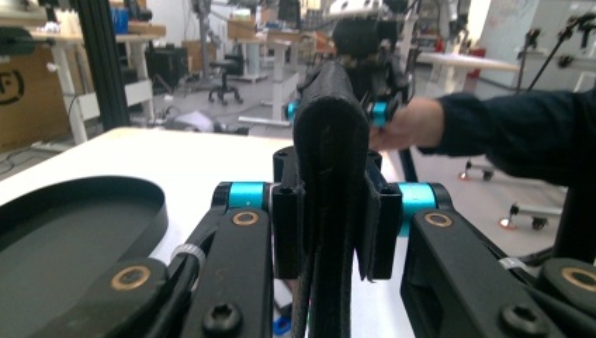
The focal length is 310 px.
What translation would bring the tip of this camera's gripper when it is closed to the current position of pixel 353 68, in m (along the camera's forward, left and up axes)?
(0.178, -0.044, 0.101)

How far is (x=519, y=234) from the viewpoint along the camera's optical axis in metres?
1.679

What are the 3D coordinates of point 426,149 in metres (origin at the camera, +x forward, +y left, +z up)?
(0.354, -0.152, 0.020)

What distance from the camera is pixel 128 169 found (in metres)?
0.453

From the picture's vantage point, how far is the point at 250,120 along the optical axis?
9.289 ft

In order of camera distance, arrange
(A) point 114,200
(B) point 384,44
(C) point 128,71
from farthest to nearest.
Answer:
(C) point 128,71 → (A) point 114,200 → (B) point 384,44

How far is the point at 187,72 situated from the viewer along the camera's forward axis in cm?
383.0

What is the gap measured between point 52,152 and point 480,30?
458.7 cm

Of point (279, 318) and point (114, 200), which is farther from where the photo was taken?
point (114, 200)

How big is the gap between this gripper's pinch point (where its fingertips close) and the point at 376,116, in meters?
0.175

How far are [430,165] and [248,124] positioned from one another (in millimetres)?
1619

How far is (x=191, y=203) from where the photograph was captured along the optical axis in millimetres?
377

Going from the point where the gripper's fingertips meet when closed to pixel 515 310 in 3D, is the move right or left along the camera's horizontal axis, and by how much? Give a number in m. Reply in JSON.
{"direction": "right", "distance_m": 0.024}

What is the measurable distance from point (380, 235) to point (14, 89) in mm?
2543

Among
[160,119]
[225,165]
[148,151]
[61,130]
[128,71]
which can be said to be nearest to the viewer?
[225,165]

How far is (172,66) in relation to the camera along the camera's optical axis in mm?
3551

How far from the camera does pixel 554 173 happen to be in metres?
0.362

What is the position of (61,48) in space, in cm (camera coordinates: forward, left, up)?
(168.1, 131.1, 66.1)

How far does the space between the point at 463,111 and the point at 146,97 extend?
8.082ft

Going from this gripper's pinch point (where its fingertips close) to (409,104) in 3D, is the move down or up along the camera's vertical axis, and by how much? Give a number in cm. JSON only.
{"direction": "up", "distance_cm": 7.2}

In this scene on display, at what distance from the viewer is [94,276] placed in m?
0.260

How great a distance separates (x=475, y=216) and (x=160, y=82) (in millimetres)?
3332

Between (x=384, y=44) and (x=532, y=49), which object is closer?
(x=384, y=44)

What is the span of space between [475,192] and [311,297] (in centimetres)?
238.1

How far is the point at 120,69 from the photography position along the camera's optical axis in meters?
1.191

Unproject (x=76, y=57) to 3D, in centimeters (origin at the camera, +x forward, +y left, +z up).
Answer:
(204.5, 149.1, 74.7)

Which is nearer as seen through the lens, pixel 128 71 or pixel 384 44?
pixel 384 44
